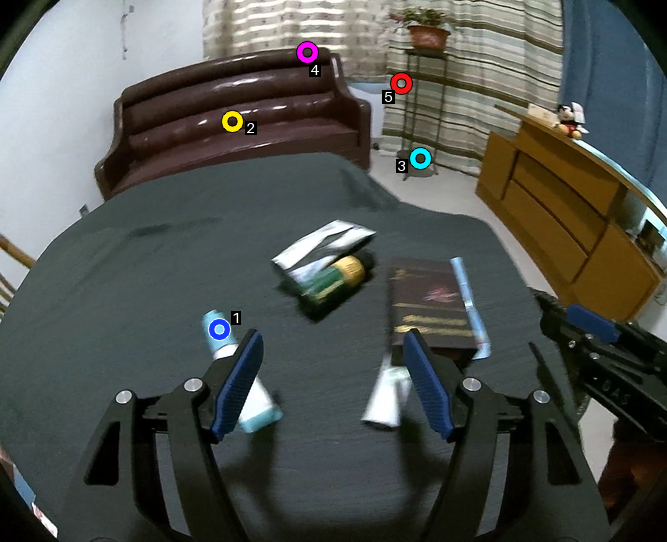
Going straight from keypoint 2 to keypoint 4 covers 798 mm.
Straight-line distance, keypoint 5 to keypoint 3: 662 mm.
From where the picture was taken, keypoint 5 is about 1568 mm away.
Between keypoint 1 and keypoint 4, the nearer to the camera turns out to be keypoint 1.
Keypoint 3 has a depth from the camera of 1662 mm.
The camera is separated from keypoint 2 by 1515 mm.
